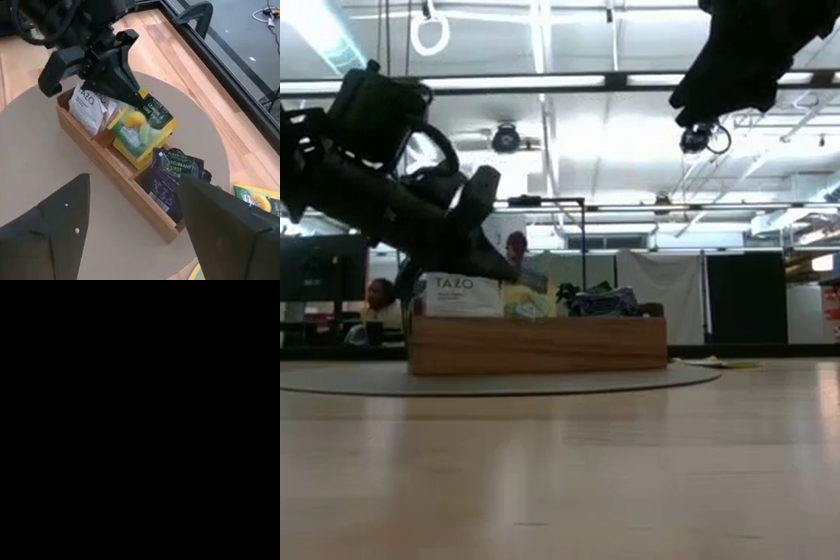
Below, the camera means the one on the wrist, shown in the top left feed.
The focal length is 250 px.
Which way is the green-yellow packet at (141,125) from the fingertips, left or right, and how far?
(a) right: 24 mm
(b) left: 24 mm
a
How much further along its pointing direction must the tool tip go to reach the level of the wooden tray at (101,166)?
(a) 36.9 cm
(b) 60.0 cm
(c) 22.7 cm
c
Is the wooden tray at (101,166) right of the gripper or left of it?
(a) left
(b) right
a
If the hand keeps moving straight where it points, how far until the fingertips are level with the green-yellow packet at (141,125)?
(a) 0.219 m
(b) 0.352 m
a
